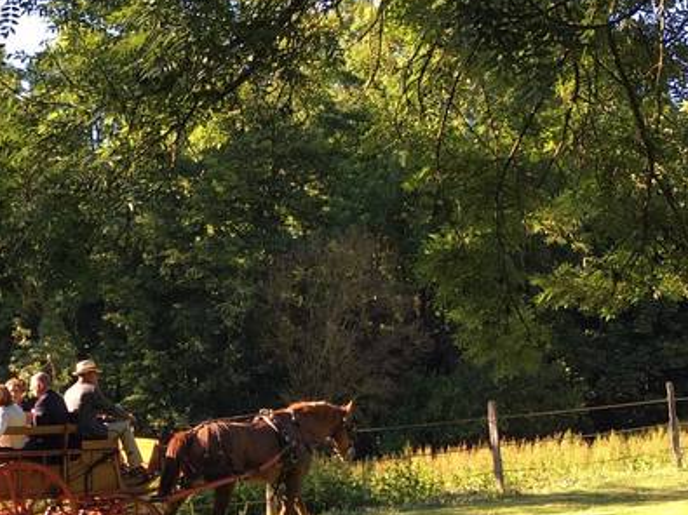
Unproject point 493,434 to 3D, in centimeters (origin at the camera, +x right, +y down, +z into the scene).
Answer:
(248, 297, 2361)

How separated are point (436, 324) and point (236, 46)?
39140 millimetres

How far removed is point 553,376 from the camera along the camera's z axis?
152ft

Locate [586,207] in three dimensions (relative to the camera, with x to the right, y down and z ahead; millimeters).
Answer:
(1752, -364, 10368)

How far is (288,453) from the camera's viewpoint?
52.6ft

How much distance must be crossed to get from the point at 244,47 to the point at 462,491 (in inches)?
660

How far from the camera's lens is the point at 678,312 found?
53.0 metres

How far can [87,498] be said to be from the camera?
1359 cm

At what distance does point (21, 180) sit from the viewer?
9.07m

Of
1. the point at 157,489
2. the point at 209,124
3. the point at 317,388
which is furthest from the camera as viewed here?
the point at 317,388

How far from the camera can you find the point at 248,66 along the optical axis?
8.27 m

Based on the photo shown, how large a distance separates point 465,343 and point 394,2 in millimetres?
3038

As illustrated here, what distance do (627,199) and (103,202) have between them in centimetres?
382

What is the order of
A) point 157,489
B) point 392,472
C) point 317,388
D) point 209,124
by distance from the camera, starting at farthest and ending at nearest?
point 317,388
point 392,472
point 157,489
point 209,124

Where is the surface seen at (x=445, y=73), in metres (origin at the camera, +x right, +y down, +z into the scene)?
(0.65, -1.20, 9.11)

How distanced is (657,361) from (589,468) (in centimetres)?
2628

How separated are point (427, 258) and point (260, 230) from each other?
28.8 m

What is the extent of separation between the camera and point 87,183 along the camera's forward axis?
867 centimetres

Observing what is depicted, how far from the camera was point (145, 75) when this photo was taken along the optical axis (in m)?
7.97

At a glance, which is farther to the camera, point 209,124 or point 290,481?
point 290,481

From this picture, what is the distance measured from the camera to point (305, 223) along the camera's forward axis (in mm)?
37781

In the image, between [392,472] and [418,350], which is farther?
[418,350]

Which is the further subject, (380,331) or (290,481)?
(380,331)
